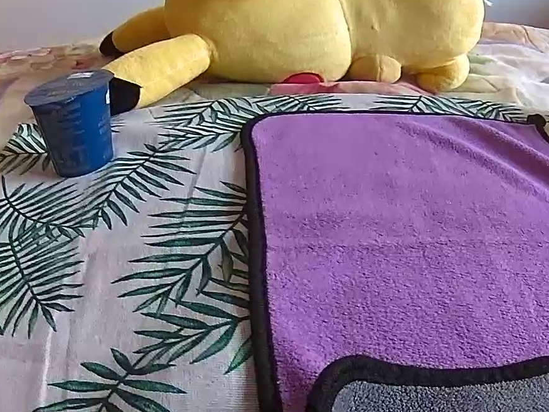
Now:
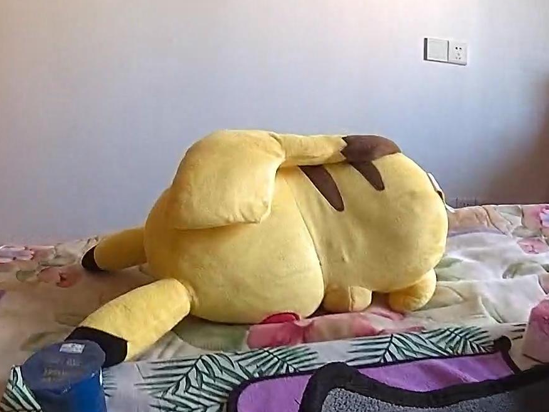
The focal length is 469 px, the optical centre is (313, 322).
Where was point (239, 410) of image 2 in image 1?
[254, 136]
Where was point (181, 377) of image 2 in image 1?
[194, 116]
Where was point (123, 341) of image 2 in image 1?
[137, 86]
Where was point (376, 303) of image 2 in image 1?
[405, 79]
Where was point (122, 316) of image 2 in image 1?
[137, 65]
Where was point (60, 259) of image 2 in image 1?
[77, 50]
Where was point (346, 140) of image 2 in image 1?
out of view
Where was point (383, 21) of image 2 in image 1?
out of view
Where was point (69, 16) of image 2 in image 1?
out of view
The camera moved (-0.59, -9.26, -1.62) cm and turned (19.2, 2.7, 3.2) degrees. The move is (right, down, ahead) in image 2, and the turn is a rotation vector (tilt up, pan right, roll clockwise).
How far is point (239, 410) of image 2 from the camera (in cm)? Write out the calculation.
Same point in image 1: (254, 136)
Lens distortion: too large to triangulate
Depth by eye ≈ 37.2 cm
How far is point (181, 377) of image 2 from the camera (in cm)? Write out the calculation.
Same point in image 1: (194, 116)
Lens distortion: too large to triangulate
Depth by eye ≈ 41.7 cm
